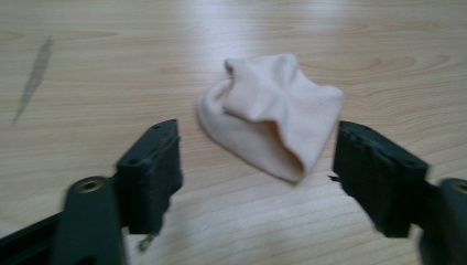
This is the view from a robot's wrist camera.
- is the pale peach cotton sock over 40 millimetres wide
- yes
- How far is the pale peach cotton sock from me, looking through this camera? A rough figure will do. Use a full sentence.
- Seen from the camera, the pale peach cotton sock lies at a depth of 159 millimetres.
